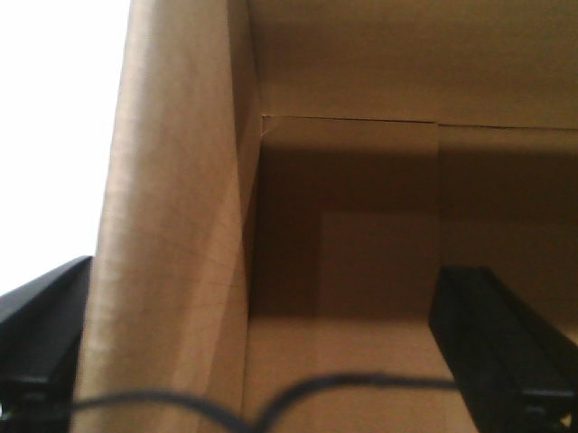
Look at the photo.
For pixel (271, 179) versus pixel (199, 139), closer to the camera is pixel (199, 139).
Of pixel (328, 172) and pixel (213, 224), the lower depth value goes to pixel (213, 224).
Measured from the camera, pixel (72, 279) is 103mm away.
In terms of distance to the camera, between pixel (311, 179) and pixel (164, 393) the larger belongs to pixel (311, 179).
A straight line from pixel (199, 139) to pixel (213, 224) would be 38mm long.
